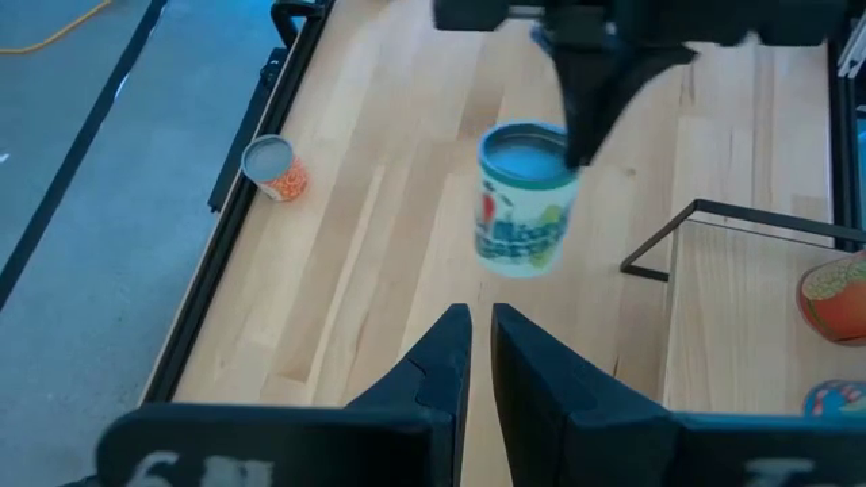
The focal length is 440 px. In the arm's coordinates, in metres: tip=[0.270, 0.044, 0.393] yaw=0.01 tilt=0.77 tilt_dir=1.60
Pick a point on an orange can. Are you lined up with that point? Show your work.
Orange can: pixel (831, 290)
Where the gripper would land if it went straight down: (457, 417)
Error right in the picture ≈ 0.277 m
Error up in the picture ≈ 0.075 m
Picture right, in the arm's axes = (cos(yaw), sin(yaw)) = (cos(0.01), sin(0.01)) = (1.000, 0.010)
Picture up, in the arm's axes = (-sin(yaw), cos(yaw)) = (-0.010, 1.000)
Move = error right * picture right + error up * picture up = 0.277 * (1.000, 0.010) + 0.075 * (-0.010, 1.000) = (0.276, 0.078) m
Target = tip + move = (0.270, 0.044) + (0.276, 0.078) = (0.546, 0.122) m
Length of the move = sqrt(0.276^2 + 0.078^2) = 0.287 m
Lined up (within 0.02 m)? 0.287 >= 0.02, so no
